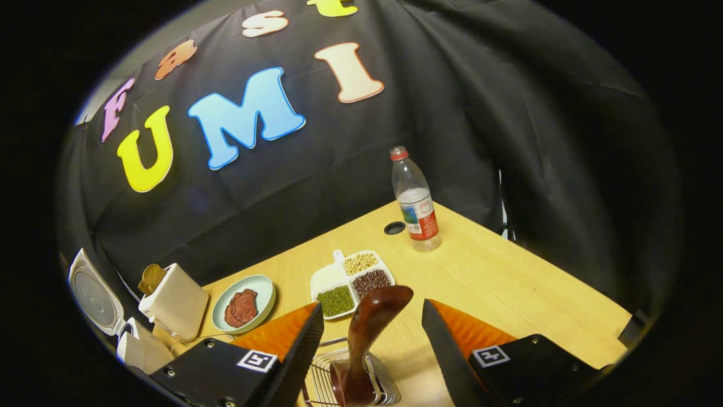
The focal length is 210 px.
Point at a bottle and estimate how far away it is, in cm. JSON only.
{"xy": [410, 185], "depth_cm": 34.2}
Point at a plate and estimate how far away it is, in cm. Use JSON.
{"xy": [258, 282], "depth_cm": 46.7}
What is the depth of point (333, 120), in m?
0.620
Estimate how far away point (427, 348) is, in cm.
21.6
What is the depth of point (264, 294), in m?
0.424
